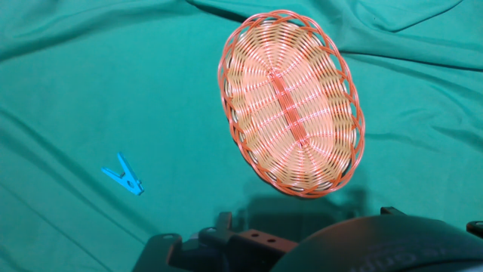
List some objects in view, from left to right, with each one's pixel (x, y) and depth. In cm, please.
- blue plastic clothespin: [127, 179]; 42.0 cm
- oval wicker basket: [290, 101]; 41.6 cm

